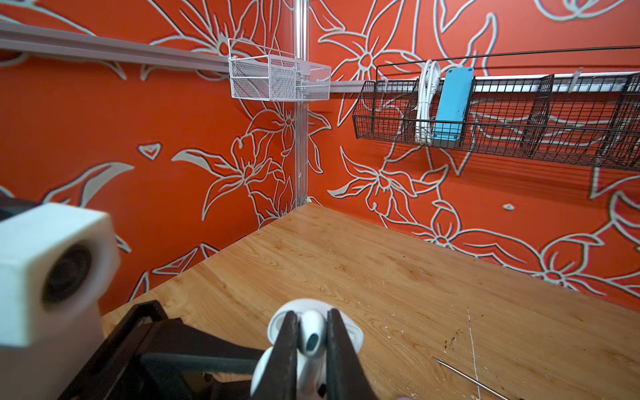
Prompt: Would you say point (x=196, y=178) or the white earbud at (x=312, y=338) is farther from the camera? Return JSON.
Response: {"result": "point (x=196, y=178)"}

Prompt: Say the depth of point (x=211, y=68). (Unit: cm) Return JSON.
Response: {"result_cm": 51.2}

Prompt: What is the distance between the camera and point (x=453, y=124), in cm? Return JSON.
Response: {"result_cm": 42.8}

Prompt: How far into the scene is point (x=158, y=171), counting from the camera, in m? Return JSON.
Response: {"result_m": 0.488}

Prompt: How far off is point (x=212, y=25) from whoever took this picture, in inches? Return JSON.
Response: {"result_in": 20.3}

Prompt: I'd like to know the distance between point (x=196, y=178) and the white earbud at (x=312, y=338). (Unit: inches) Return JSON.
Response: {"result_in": 22.3}

